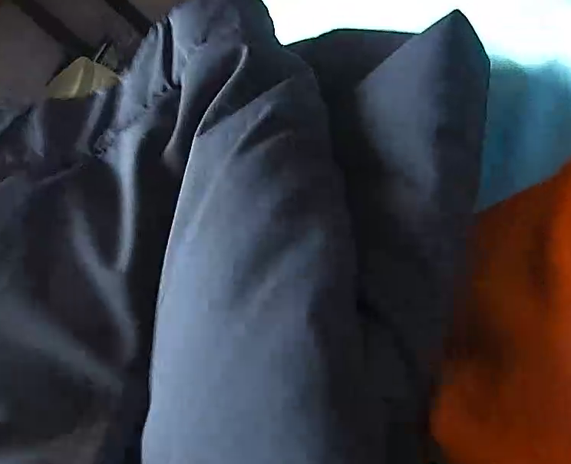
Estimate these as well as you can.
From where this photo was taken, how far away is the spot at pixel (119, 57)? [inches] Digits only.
64.6
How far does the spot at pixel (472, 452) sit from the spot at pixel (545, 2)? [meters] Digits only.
0.165
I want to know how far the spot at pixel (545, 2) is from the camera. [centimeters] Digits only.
15.0
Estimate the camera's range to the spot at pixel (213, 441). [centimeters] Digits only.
7.9
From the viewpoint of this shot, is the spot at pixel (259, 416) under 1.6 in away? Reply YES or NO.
NO
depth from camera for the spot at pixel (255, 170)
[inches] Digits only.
4.2
